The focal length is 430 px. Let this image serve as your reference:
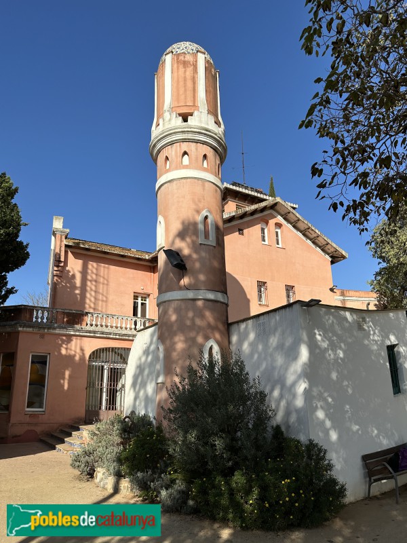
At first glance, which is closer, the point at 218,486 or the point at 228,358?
the point at 218,486

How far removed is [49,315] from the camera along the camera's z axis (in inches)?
685

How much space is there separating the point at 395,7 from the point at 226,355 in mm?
6996

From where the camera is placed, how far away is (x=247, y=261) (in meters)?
20.0

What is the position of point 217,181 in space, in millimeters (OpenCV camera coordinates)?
(390, -2522, 11930)

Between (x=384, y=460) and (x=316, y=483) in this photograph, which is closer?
(x=316, y=483)

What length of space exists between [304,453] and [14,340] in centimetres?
1270

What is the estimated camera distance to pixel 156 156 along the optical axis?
1248cm

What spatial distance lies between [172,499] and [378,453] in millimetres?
4268

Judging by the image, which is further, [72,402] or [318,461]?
[72,402]

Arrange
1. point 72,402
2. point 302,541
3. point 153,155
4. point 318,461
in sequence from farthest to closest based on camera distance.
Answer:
point 72,402, point 153,155, point 318,461, point 302,541

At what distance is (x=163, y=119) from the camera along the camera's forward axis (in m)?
12.0

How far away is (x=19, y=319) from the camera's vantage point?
16.6 metres

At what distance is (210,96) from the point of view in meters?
12.4

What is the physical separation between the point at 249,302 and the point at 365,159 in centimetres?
1297

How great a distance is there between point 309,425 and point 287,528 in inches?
69.4

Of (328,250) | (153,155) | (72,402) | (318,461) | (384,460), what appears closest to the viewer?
(318,461)

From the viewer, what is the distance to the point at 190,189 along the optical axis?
11.3m

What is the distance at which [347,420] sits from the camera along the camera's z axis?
844 centimetres

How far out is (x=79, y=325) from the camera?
17.9 m

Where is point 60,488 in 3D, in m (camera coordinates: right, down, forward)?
(-3.05, 4.63, 9.09)

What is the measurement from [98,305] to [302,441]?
14332mm

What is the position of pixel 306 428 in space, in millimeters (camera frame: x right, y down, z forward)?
(1882, 2857, 7734)
